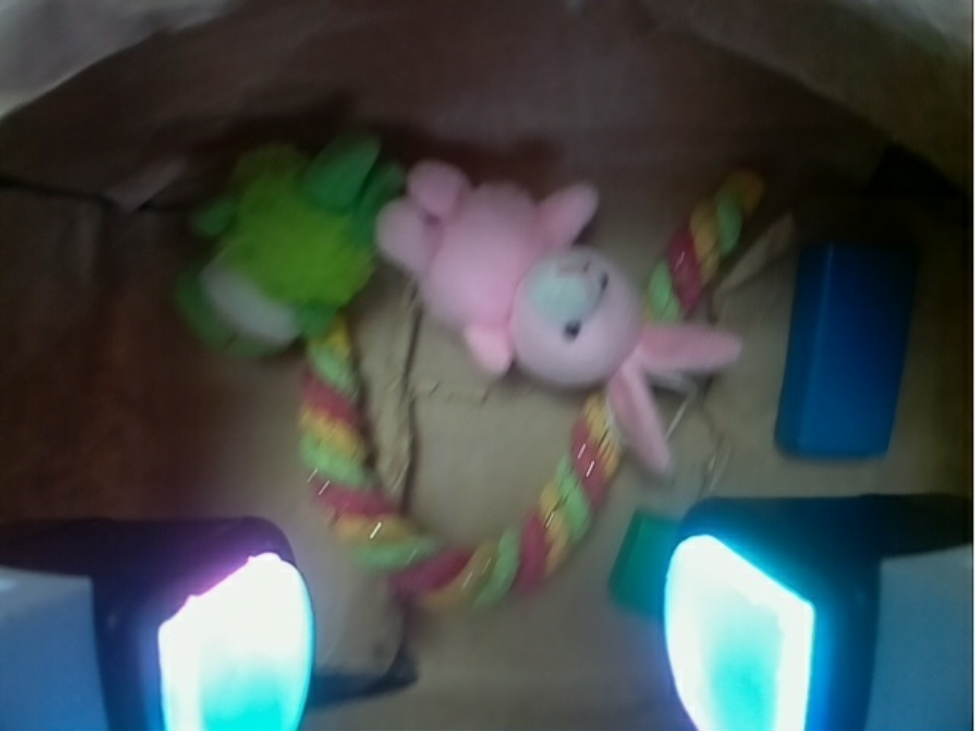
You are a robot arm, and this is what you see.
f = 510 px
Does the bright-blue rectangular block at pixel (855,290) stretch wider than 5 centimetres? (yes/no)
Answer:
no
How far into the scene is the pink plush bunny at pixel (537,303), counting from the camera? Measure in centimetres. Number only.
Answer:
14.2
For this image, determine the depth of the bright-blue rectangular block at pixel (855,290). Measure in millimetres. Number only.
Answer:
150
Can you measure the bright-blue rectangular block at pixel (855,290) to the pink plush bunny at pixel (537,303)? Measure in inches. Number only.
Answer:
4.1
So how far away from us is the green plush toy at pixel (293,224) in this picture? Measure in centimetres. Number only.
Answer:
14.6
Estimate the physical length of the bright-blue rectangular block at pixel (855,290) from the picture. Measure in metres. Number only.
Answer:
0.069
